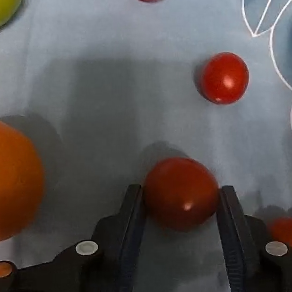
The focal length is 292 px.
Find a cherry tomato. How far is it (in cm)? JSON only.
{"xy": [180, 193], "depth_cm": 10.7}
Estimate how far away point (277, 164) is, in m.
0.156
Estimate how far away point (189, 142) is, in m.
0.145
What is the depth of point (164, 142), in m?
0.140
